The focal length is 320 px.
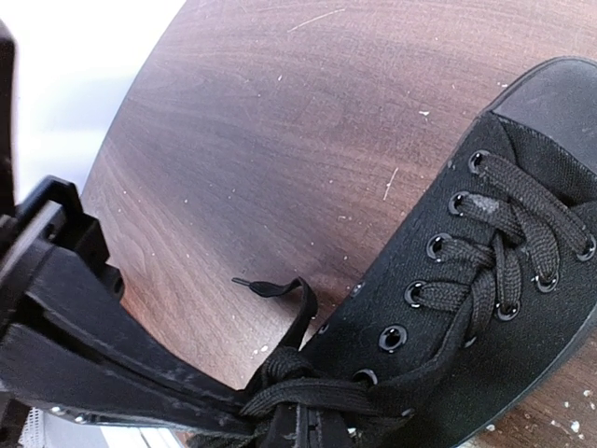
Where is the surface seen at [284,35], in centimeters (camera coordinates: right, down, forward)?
(-1.6, -16.1, 24.0)

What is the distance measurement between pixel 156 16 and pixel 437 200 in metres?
0.556

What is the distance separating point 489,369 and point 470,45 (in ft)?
0.550

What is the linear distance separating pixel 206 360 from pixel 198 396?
13.5cm

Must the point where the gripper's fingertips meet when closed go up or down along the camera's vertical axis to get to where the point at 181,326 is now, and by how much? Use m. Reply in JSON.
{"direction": "down", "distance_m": 0.026}

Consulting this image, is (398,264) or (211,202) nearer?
(398,264)

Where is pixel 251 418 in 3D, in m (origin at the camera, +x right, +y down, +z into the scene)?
(-0.016, 0.060, 0.082)

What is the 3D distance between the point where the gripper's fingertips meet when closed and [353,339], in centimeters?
2.3

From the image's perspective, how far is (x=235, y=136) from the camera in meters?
0.238

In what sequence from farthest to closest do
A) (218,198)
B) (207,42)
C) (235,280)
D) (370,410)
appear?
(207,42) → (218,198) → (235,280) → (370,410)

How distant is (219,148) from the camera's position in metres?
0.246

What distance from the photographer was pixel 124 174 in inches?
13.93

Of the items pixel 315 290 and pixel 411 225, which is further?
pixel 315 290

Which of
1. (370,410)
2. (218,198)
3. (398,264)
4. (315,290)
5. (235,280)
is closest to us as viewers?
(370,410)

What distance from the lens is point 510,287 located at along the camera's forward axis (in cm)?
7.8

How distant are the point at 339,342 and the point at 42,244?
10.1cm

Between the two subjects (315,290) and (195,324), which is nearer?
(315,290)

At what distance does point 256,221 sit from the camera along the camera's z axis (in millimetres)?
203

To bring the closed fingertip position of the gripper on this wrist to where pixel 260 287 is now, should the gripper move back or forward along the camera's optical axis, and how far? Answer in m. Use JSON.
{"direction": "forward", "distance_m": 0.095}

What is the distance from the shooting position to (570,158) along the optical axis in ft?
0.242

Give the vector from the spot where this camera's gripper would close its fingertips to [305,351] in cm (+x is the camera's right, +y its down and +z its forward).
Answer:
(-0.1, -0.8, 1.5)

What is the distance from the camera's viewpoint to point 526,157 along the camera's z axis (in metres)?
0.083

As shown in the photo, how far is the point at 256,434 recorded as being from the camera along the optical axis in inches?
3.18

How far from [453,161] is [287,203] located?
0.109m

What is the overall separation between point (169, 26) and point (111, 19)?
0.345 ft

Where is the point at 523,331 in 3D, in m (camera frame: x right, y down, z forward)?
(0.070, 0.035, 0.080)

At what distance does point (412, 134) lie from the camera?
157 mm
